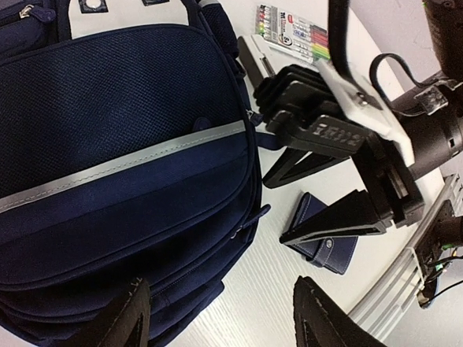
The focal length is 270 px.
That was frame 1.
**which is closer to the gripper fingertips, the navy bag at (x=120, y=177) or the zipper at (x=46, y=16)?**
navy bag

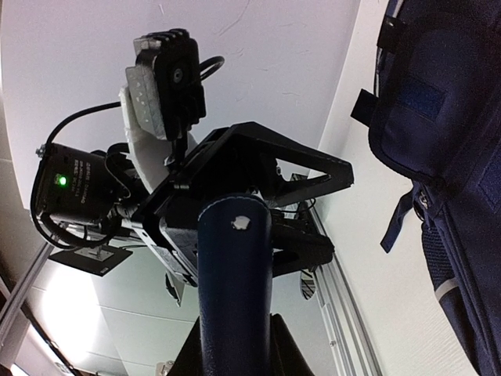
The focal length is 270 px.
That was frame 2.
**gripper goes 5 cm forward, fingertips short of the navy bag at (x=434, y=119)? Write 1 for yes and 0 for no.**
1

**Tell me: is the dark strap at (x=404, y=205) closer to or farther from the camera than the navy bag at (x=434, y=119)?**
farther

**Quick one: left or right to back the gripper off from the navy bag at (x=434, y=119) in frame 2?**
left

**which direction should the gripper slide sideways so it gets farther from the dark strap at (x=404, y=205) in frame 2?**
left

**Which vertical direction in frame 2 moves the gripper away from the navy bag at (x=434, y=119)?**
down

